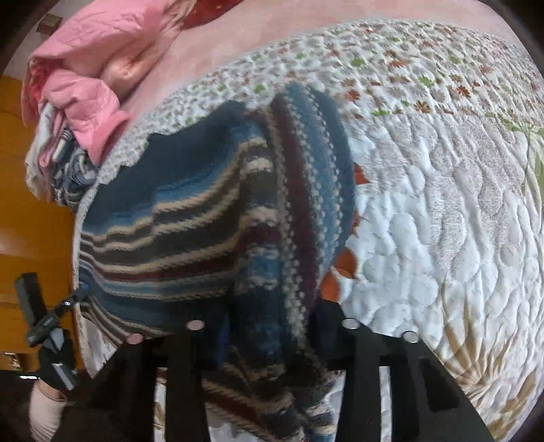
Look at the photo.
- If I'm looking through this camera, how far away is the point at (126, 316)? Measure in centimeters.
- about 16.4 cm
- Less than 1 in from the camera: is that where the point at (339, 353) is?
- no
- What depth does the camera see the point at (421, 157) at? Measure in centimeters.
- about 9.9 cm
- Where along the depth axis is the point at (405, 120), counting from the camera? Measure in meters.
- about 0.106 m
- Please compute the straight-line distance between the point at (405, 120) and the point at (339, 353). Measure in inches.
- about 5.7 in
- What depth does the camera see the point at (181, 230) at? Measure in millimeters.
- about 145 mm
